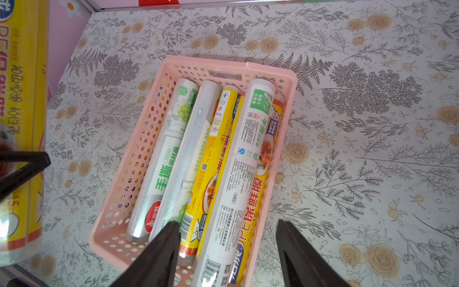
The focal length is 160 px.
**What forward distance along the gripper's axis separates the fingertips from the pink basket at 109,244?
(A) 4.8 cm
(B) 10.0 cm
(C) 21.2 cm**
B

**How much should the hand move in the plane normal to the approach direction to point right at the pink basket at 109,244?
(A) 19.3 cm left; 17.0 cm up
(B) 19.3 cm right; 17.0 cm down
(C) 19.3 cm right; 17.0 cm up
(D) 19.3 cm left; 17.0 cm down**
D

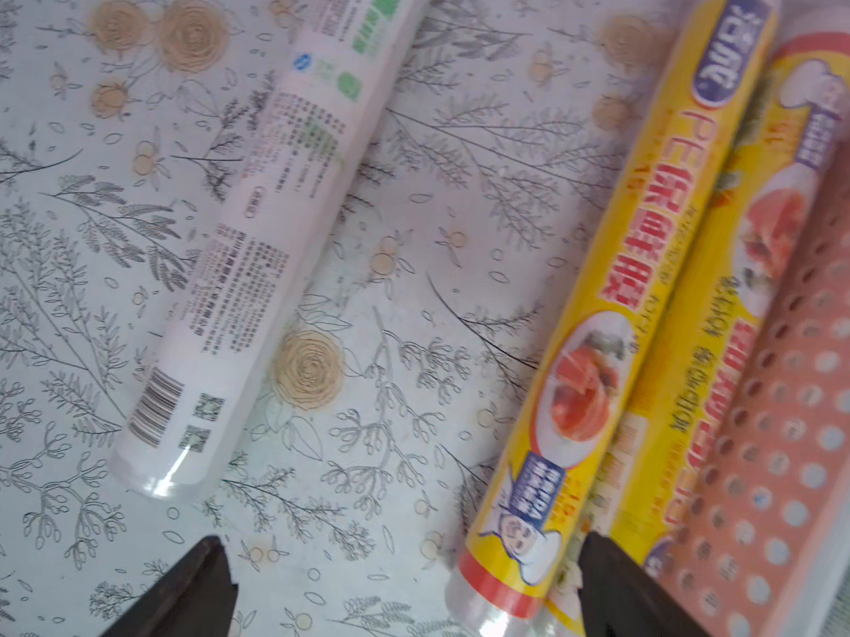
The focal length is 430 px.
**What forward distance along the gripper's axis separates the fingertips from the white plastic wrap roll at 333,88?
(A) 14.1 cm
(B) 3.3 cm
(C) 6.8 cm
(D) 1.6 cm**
A

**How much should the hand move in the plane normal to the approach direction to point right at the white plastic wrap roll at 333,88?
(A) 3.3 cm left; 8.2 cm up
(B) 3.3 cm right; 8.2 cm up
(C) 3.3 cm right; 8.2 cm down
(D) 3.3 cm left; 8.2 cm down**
A

